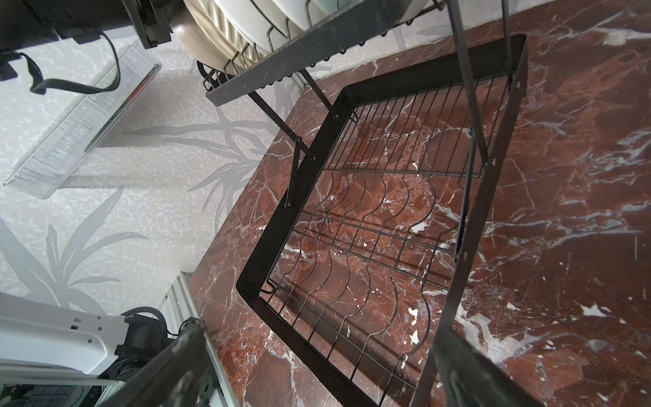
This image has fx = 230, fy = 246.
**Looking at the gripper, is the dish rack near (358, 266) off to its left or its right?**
Right, no doubt.

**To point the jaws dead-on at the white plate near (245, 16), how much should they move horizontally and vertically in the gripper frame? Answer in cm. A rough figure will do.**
The offset is 5 cm to the left and 12 cm up.

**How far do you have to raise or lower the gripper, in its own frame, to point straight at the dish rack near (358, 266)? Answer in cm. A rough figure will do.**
The TCP, moving up or down in the gripper's frame to center on the dish rack near (358, 266), needs to go 13 cm down.

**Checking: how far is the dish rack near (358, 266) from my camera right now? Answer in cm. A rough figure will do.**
Around 33 cm.

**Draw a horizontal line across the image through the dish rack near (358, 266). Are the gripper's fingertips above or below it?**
The gripper's fingertips appear below the dish rack near (358, 266) in the image.

